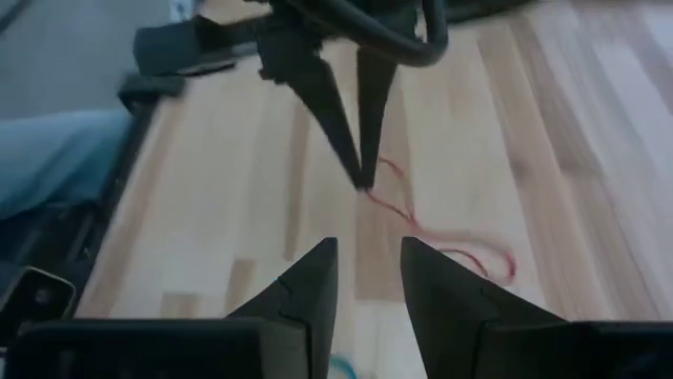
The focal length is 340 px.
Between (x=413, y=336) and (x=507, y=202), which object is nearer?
(x=413, y=336)

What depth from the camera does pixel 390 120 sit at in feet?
1.05

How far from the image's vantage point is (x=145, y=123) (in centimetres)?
30.8

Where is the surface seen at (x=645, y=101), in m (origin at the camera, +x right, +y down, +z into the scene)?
(0.311, -0.091, 0.342)

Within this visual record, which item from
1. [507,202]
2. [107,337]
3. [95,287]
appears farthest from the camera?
[507,202]

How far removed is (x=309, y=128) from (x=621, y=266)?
27.0 cm

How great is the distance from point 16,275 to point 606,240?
15.51 inches

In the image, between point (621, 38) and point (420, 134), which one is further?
point (621, 38)

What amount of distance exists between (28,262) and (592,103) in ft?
1.56

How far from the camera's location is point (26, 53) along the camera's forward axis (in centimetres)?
120.1

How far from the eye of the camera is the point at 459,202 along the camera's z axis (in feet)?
0.91

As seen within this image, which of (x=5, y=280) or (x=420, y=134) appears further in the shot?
(x=420, y=134)

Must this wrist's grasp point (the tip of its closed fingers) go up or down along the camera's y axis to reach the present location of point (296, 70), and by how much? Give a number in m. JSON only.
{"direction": "up", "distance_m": 0.074}

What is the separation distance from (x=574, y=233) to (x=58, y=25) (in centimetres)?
172.1

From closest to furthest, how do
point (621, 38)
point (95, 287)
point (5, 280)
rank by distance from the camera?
point (5, 280), point (95, 287), point (621, 38)

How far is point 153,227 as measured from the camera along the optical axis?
0.844ft

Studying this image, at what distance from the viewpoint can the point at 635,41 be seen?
39.2cm

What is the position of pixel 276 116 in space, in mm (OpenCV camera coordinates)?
(-58, -70, 316)

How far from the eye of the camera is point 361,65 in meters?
0.15

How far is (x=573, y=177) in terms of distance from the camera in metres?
0.29

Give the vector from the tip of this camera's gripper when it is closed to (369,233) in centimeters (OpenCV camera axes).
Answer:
(1.3, 1.3, 15.2)

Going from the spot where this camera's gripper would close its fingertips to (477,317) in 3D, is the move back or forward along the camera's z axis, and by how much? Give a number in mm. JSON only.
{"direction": "back", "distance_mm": 49}

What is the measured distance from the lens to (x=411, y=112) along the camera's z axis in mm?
325

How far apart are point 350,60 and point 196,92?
159mm

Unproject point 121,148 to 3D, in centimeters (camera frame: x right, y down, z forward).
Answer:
(-18.7, -3.7, 29.2)

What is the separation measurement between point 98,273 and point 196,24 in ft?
0.62

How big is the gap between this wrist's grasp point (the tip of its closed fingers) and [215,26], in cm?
13.2
